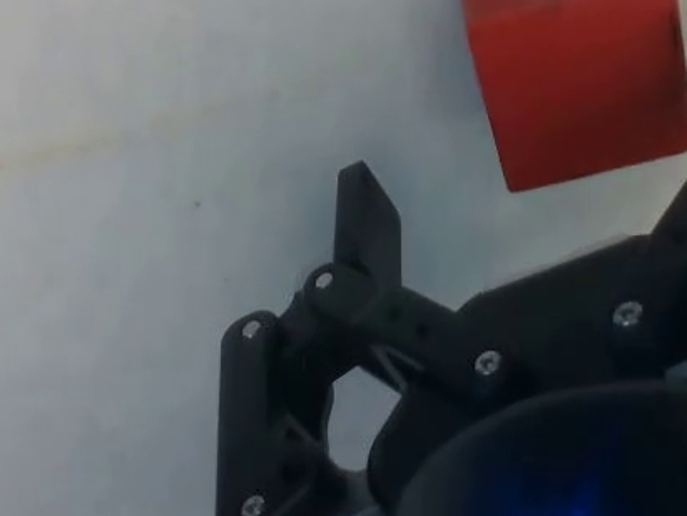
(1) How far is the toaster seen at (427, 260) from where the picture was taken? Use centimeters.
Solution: No toaster in this image
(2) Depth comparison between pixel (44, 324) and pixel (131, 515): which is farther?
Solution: pixel (131, 515)
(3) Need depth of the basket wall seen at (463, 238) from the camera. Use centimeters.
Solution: Not visible
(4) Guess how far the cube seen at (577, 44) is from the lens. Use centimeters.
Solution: 23.6
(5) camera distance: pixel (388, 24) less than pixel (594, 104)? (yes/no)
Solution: No
